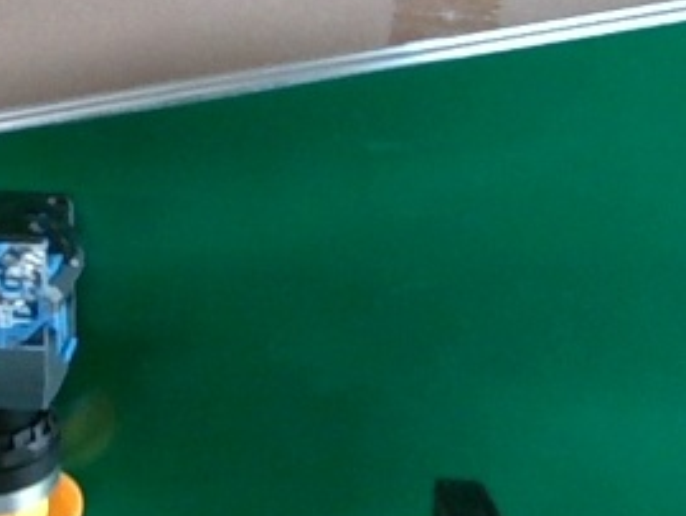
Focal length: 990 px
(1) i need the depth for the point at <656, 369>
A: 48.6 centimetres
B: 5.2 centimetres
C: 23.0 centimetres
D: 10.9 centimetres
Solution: C
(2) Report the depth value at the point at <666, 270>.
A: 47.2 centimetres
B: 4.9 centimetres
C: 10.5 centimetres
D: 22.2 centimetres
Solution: D
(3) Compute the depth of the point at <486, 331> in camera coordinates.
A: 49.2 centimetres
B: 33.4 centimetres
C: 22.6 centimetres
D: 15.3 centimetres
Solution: C
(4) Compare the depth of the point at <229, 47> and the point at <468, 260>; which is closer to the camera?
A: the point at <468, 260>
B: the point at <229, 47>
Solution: A
